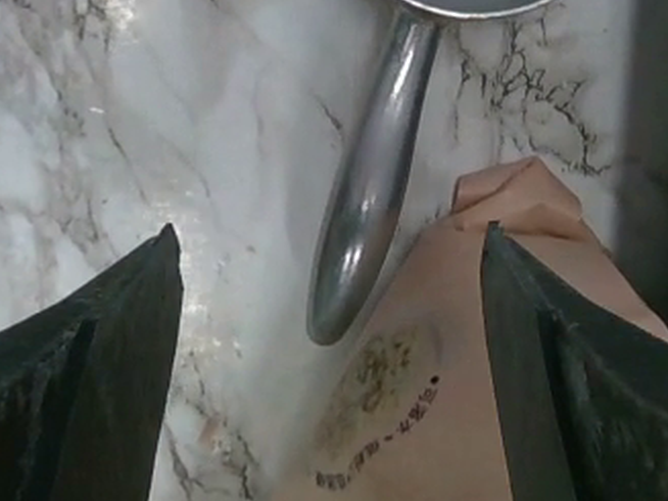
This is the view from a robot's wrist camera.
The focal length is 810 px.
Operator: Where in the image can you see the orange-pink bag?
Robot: (460, 469)
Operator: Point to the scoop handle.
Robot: (368, 172)
